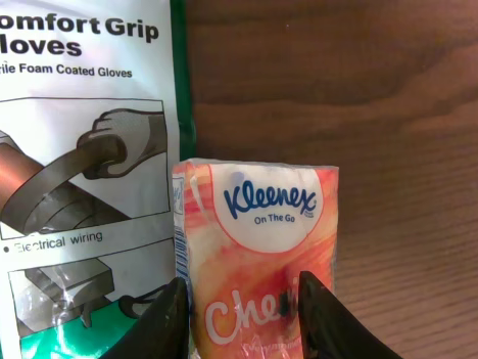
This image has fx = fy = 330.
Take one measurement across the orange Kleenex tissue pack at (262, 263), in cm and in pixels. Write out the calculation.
Real size ≈ 4.8 cm
Edges: (177, 263), (333, 263)
Size in pixels = 333 − 177 = 156 px
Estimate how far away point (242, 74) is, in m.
0.125
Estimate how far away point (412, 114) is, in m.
0.143
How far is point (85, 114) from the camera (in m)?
0.099
